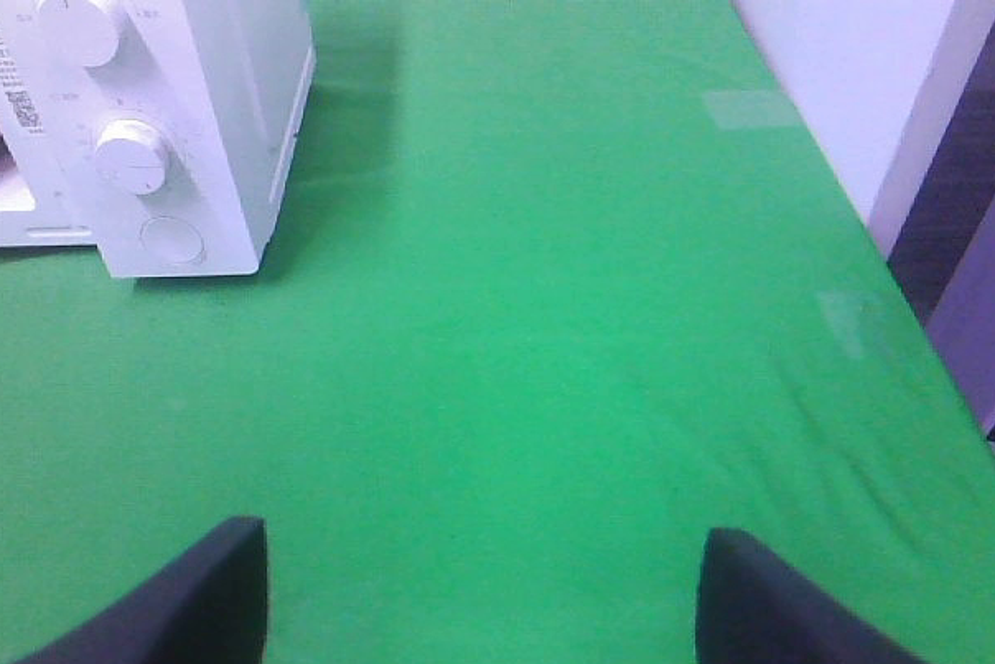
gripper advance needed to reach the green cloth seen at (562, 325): 37.0 cm
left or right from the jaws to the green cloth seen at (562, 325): Right
